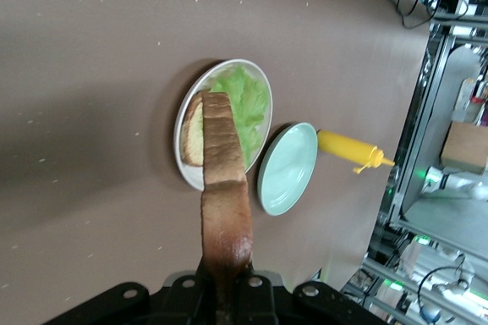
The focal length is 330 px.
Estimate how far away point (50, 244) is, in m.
0.35
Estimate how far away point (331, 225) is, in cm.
110.7
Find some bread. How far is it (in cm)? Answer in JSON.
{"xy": [192, 124], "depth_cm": 42.8}
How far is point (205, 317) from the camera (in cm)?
11.9
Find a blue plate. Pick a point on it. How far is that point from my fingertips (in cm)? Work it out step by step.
Where the fingertips would meet: at (228, 256), depth ≈ 16.4 cm
Blue plate: at (288, 163), depth ≈ 72.0 cm
Ahead = object depth - fingertip depth = 72.0 - 16.4 = 55.6 cm
Right of the fingertips ≈ 9.8 cm
Down from the fingertips ≈ 0.5 cm
Total distance = sqrt(ahead^2 + right^2 + down^2) = sqrt(55.6^2 + 9.8^2 + 0.5^2) = 56.5 cm
